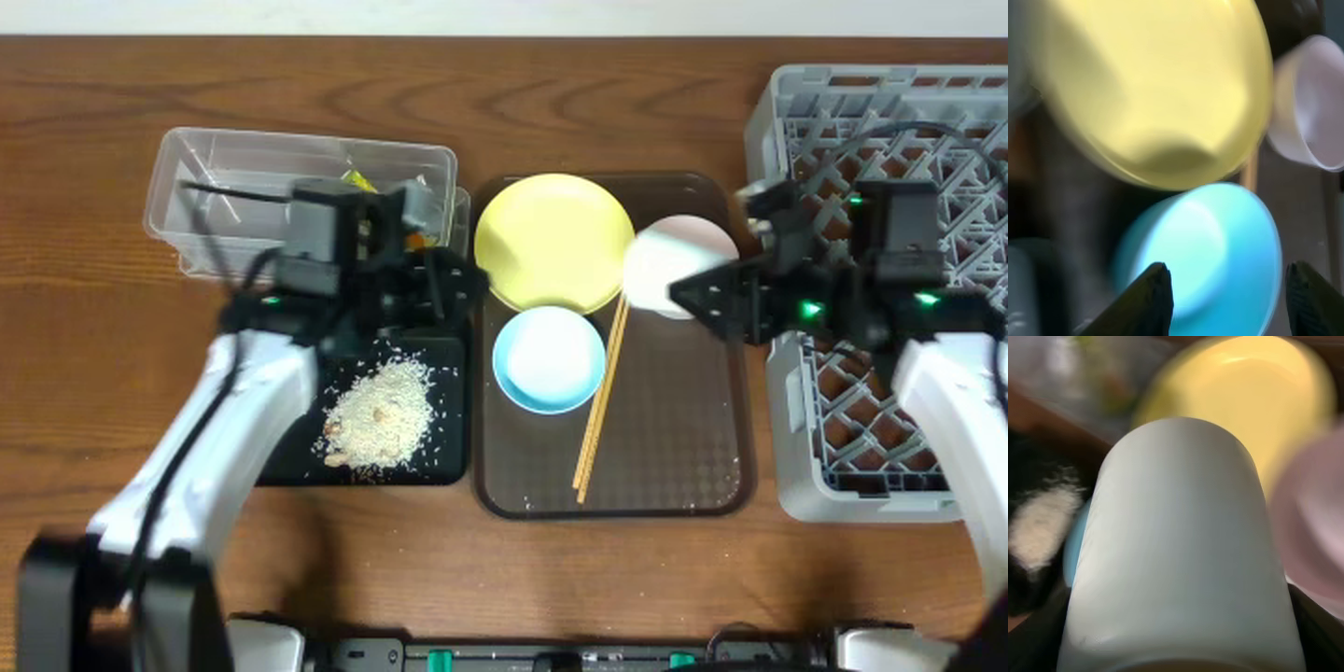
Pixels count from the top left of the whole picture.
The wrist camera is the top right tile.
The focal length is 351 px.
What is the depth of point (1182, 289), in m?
0.25
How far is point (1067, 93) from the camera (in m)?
0.20
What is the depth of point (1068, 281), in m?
0.20
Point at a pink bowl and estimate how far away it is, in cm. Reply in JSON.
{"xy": [1315, 101], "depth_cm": 37.1}
